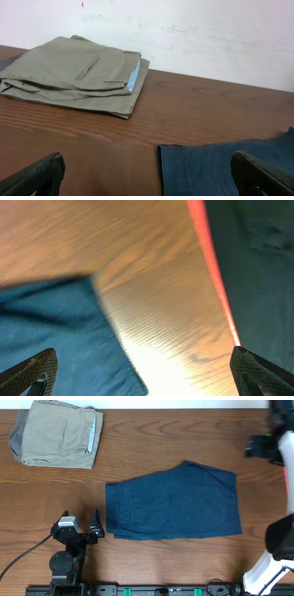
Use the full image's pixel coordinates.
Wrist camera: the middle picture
lateral correction for the dark garment at pixel (264, 265):
Right 0.220 metres.
end effector to the dark garment at pixel (264, 265) axial:
0.243 metres.
